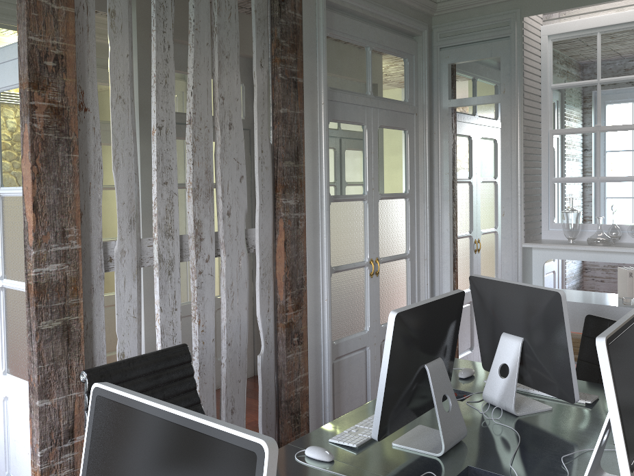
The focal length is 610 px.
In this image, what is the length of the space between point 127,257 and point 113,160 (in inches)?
15.2

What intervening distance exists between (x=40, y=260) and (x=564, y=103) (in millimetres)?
3412

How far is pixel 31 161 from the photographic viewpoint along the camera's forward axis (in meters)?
2.06

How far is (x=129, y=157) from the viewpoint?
2.41 metres

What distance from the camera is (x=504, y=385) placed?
2328mm

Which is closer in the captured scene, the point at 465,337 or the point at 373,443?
the point at 373,443

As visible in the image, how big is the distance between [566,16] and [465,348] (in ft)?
8.52

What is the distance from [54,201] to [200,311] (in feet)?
2.82

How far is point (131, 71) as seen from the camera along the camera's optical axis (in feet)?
7.87

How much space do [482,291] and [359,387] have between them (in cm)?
152

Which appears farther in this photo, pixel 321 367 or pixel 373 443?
pixel 321 367

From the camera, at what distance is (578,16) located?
3.95 m

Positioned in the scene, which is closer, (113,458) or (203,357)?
(113,458)

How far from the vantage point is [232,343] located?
9.51ft

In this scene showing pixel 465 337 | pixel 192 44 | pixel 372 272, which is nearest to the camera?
pixel 192 44

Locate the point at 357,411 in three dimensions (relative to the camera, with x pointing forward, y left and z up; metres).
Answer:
(2.36, -0.16, -0.66)

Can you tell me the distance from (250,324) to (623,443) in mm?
3884

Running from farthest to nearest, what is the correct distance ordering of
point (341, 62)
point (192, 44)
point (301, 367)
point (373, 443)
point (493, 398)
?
point (341, 62) > point (301, 367) > point (192, 44) > point (493, 398) > point (373, 443)

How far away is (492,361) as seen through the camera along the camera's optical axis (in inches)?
99.6

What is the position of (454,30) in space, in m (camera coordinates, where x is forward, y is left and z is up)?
(4.10, -0.95, 1.43)

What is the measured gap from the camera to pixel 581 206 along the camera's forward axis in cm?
404

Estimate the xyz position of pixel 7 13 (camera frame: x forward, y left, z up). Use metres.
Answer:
(2.70, 1.41, 1.02)

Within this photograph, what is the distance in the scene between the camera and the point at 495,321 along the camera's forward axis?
2.44m
